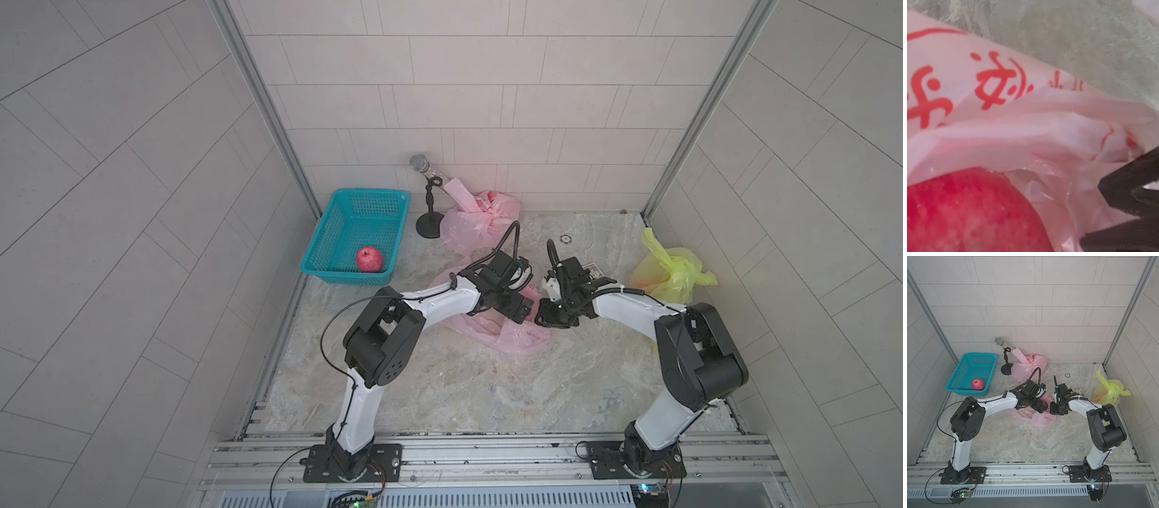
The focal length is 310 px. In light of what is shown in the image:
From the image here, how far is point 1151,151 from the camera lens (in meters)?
0.13

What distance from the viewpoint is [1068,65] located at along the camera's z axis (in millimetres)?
172

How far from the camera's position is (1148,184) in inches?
5.43

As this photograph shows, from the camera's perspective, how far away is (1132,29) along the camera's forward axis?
19.3cm

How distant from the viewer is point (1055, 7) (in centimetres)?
17.2

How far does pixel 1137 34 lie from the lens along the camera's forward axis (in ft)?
0.64
